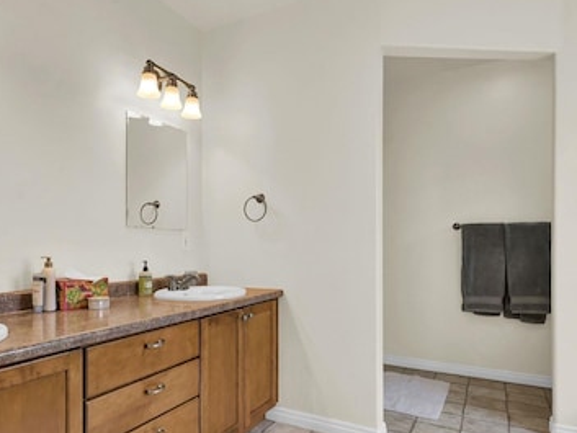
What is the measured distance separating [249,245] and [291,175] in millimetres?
522

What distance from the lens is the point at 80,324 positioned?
4.56 feet

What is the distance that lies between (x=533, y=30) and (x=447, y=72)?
1.28m

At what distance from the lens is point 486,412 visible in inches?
116

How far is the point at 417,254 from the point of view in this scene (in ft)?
13.1

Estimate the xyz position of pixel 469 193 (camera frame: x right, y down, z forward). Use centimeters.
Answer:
(145, -17, 383)

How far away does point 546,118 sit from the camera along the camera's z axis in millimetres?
3644

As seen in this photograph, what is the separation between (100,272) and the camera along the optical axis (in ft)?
6.75

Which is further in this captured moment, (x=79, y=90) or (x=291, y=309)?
(x=291, y=309)

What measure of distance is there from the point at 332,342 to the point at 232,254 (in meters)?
0.84

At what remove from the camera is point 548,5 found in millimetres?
2664

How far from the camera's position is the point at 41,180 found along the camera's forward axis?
5.82ft

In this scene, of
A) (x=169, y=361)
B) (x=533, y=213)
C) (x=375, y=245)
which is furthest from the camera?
(x=533, y=213)

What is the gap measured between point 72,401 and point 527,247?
347 centimetres

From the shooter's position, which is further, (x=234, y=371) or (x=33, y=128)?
(x=234, y=371)

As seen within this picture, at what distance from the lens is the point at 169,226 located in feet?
8.41

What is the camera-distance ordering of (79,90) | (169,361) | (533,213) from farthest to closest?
(533,213)
(79,90)
(169,361)

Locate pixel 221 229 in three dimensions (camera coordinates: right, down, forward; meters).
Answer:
(-0.47, 0.09, 2.84)

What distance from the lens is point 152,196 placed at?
2443mm

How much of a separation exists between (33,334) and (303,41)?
2252 millimetres

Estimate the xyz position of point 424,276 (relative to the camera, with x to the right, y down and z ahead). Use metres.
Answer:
(1.15, 0.55, 3.96)

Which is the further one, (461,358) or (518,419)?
(461,358)

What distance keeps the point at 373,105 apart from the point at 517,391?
96.4 inches
